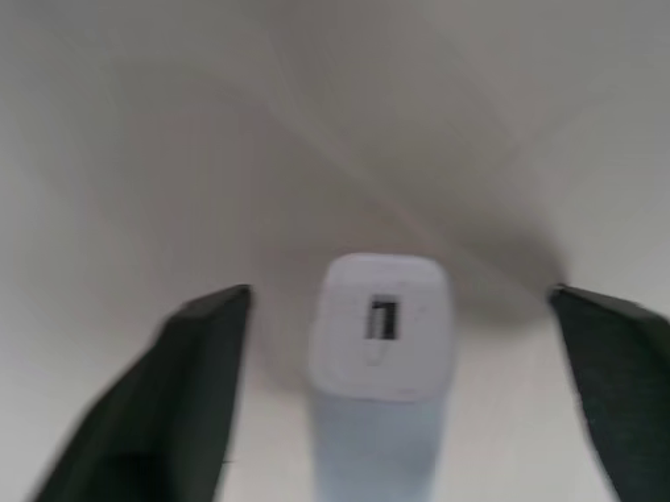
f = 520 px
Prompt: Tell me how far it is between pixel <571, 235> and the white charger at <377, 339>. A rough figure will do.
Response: About 4 centimetres, straight-line.

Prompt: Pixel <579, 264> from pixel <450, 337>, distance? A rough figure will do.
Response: Close to 3 centimetres.

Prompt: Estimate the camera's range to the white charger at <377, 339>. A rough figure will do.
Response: I'd say 9 centimetres.

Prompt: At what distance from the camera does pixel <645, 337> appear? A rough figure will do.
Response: Pixel <645, 337> sits about 7 centimetres away.

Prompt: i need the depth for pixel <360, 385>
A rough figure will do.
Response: Approximately 8 centimetres.

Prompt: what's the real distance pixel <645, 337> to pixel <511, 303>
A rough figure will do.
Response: Just about 3 centimetres.

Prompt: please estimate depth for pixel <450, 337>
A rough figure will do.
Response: Depth: 9 centimetres.

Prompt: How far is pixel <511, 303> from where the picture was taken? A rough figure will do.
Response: 10 centimetres from the camera.

